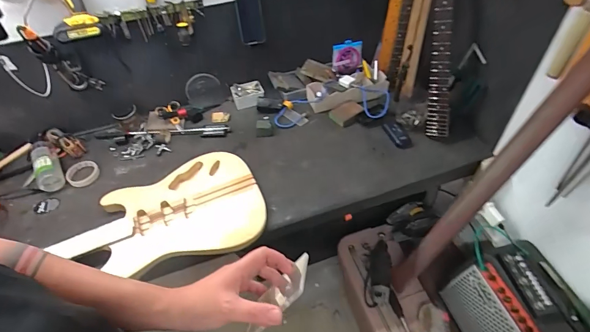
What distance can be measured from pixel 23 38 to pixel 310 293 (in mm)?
1336

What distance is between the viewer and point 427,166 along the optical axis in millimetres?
1001

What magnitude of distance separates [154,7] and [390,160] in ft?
2.657

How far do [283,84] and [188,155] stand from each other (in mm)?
414

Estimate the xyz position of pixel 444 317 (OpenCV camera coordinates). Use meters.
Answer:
(0.443, 0.449, 1.022)

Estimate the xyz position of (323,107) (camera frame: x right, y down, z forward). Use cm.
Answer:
(9.5, -19.6, 115.6)

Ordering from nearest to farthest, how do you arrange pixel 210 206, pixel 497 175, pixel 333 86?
pixel 497 175 < pixel 210 206 < pixel 333 86

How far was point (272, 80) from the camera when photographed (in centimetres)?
121.9

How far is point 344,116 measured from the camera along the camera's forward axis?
45.27 inches

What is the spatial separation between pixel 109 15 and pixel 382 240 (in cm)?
113.5

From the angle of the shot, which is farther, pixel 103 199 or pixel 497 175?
pixel 103 199

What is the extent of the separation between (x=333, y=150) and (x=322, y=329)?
2.761 ft

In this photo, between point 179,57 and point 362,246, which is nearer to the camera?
point 179,57

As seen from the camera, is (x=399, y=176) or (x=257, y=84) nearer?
(x=399, y=176)

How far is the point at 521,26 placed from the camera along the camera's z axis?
2.769 feet

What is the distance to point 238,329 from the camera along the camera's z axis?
138.0 centimetres

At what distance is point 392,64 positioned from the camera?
123.9 cm

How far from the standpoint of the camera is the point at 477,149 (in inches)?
39.68

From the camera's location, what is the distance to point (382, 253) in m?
1.254

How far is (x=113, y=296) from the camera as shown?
0.432 meters

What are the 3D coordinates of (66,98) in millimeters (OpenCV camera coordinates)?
(-703, -206, 1061)

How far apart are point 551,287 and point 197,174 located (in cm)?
95.9

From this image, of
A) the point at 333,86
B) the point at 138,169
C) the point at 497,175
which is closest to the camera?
the point at 497,175
